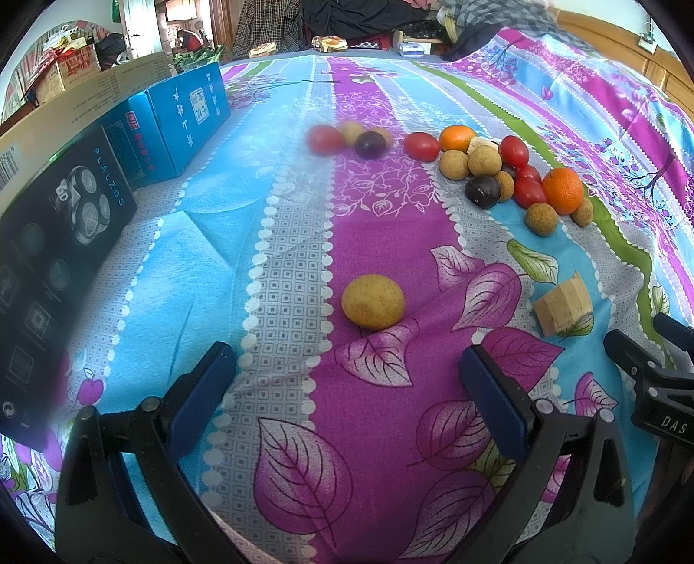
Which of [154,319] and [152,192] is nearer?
[154,319]

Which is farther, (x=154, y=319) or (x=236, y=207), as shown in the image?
(x=236, y=207)

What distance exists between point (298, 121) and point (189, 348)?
9.79 inches

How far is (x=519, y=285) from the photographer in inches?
4.61

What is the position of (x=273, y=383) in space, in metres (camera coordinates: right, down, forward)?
(-0.027, 0.041, 0.093)

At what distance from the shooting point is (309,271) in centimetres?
12.8

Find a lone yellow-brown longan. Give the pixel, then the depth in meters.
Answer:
[373,301], 0.105 meters

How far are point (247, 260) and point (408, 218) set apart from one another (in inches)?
3.76

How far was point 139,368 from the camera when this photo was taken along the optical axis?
9.2 cm

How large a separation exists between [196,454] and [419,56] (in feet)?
3.58

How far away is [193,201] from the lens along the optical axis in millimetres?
158

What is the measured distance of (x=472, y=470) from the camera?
0.237ft

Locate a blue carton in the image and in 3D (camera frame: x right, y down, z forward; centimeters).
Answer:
(182, 117), at (-14.3, -14.2, 17.4)

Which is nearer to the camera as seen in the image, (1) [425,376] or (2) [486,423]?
(2) [486,423]

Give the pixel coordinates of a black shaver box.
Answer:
(47, 260)

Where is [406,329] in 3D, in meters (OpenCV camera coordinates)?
(0.026, 0.021, 0.106)

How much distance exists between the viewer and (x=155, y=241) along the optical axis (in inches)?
5.32

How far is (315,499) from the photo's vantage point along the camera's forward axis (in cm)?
6.8

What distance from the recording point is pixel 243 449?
0.08m

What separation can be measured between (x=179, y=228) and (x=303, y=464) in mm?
142
